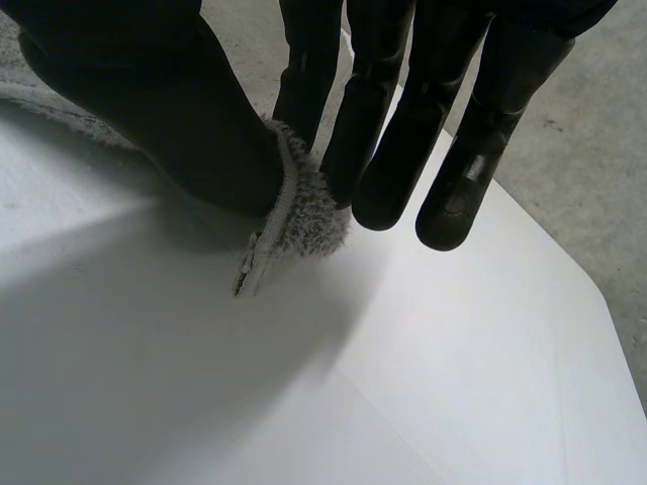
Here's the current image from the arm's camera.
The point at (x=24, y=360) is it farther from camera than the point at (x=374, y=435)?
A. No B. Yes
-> A. No
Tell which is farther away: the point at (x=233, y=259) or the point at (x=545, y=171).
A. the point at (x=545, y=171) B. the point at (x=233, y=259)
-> A. the point at (x=545, y=171)
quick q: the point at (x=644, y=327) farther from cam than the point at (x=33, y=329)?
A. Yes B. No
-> A. Yes
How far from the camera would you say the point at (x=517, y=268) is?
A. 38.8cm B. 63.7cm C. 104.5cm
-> A. 38.8cm
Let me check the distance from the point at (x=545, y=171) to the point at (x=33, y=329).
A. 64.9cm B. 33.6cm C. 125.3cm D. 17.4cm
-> A. 64.9cm
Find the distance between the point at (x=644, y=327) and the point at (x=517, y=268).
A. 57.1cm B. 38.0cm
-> B. 38.0cm
